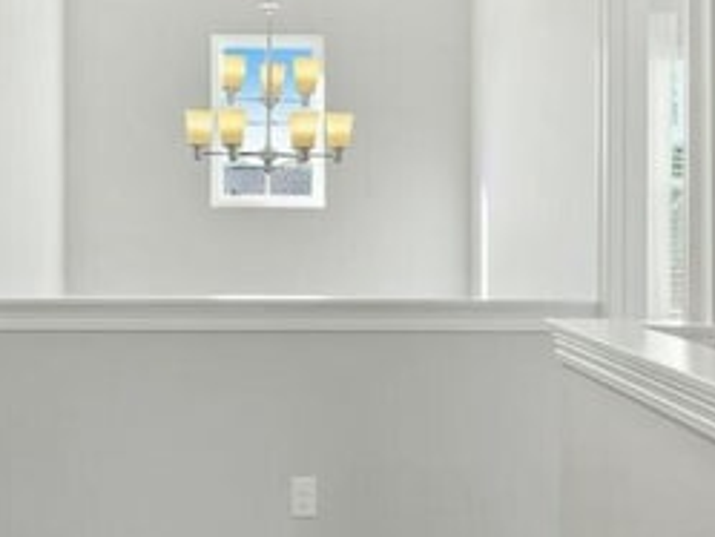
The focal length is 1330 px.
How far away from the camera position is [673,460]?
6.89 ft

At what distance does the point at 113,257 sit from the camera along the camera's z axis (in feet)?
22.1

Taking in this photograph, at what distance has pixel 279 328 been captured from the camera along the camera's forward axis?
3.87m

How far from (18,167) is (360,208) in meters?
2.11

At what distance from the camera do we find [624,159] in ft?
12.8

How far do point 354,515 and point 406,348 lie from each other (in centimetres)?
51

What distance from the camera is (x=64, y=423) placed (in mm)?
3840

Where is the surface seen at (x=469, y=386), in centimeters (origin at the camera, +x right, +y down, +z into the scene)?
(32, 34, 391)

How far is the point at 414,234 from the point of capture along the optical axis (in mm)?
6895

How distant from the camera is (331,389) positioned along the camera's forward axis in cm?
389

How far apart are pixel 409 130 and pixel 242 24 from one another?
3.34 feet

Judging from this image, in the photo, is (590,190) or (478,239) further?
(478,239)

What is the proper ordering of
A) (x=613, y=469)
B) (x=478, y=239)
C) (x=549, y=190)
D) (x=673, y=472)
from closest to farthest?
(x=673, y=472) < (x=613, y=469) < (x=549, y=190) < (x=478, y=239)

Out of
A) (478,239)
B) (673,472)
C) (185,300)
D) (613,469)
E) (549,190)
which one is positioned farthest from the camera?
(478,239)

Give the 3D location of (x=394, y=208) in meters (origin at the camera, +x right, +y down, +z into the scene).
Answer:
(0.19, -0.31, 6.89)

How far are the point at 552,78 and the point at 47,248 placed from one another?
8.37 ft

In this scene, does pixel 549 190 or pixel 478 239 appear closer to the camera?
pixel 549 190

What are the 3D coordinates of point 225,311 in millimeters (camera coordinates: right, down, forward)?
(-385, 124, 3846)

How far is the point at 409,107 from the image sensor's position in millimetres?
6877

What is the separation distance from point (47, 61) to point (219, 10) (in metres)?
1.06

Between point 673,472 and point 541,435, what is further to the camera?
point 541,435

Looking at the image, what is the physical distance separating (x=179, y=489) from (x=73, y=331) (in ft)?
1.82

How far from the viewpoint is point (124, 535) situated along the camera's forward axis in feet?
12.7
